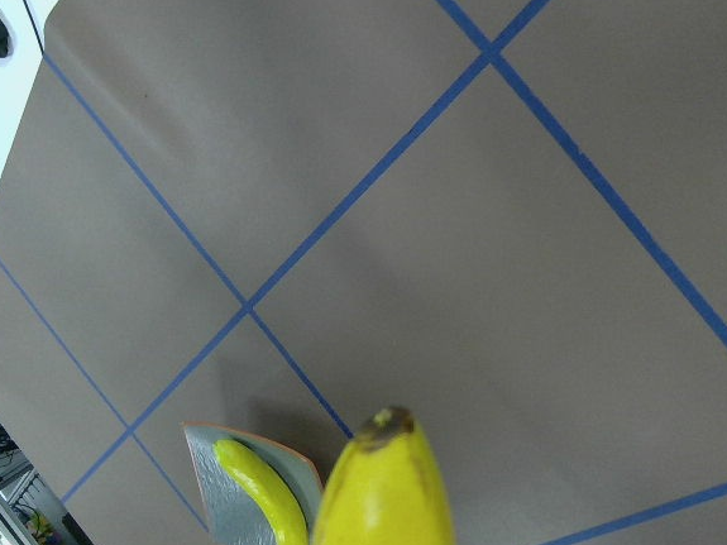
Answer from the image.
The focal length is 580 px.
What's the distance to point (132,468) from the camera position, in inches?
39.1 in.
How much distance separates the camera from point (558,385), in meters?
That's 0.526 m.
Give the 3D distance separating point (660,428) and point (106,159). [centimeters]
Best guess: 67.6 cm.
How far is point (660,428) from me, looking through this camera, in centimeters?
Around 49.2 cm.
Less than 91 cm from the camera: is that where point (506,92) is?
yes
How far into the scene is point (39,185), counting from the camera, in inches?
The depth is 32.4 in.
